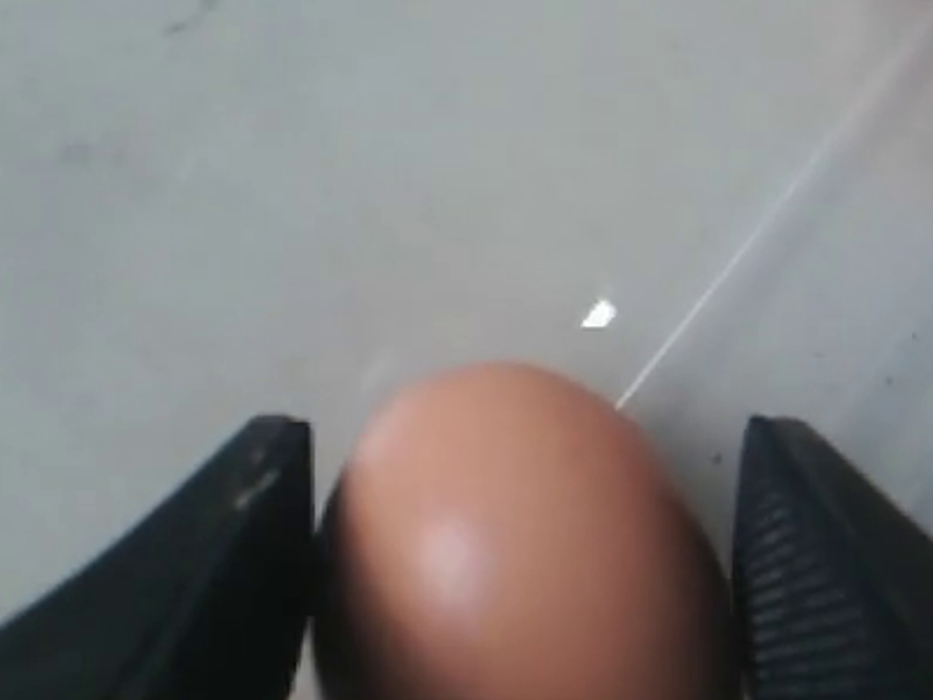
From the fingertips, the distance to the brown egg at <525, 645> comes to 22 millimeters.
